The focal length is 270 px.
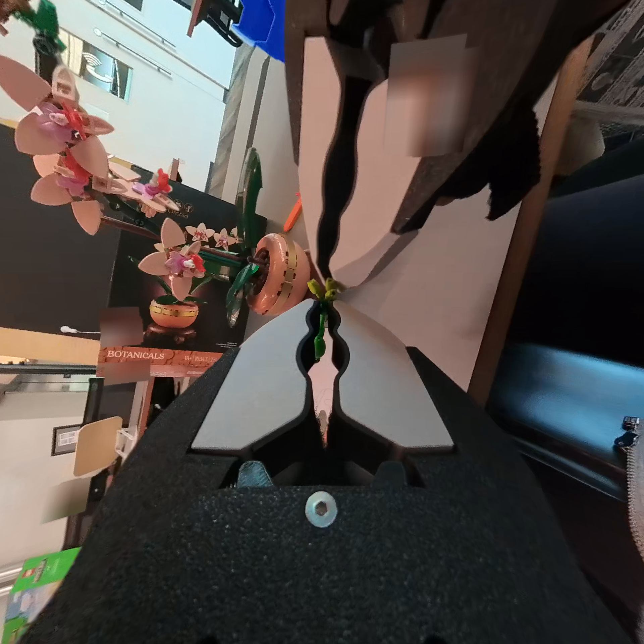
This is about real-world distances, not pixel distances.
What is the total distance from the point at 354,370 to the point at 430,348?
0.397 ft

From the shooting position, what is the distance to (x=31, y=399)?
398.1 cm

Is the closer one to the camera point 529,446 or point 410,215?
point 410,215

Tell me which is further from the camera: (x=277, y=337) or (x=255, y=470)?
(x=277, y=337)

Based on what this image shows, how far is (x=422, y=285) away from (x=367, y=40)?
141 mm

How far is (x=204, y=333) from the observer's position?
1.399 feet

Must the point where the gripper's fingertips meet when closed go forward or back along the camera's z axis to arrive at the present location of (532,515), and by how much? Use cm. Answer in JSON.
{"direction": "back", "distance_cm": 9.2}

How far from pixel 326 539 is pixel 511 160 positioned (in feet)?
0.366

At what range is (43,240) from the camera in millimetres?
407

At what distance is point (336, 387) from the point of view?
0.079 metres

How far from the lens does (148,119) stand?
3.793 m

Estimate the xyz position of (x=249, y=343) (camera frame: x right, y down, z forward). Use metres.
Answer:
(-0.026, 0.008, 0.098)

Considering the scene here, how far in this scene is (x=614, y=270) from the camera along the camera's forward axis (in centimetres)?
20.5

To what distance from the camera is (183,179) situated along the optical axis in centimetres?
418.8

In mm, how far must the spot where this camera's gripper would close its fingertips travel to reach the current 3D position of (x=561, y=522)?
263

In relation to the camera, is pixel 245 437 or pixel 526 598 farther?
pixel 245 437

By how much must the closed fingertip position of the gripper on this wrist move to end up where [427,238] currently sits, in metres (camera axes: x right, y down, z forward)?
(0.079, -0.053, 0.057)

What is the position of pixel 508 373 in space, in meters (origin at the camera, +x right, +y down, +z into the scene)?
(0.162, 0.045, 0.235)

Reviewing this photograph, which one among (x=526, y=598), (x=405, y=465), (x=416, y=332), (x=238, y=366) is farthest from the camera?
(x=416, y=332)

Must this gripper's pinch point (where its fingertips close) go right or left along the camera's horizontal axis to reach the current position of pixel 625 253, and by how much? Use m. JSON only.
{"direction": "right", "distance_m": 0.226}

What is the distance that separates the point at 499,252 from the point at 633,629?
0.311 m

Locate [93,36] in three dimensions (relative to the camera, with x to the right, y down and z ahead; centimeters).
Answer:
(-281.3, -351.0, 332.0)

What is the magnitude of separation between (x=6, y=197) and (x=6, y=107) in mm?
4732

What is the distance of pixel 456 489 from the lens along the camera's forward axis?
0.056 meters

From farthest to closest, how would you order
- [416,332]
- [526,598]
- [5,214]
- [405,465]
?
1. [5,214]
2. [416,332]
3. [405,465]
4. [526,598]

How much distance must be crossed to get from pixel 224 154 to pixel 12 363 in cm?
378.1

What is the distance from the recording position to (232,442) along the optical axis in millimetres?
65
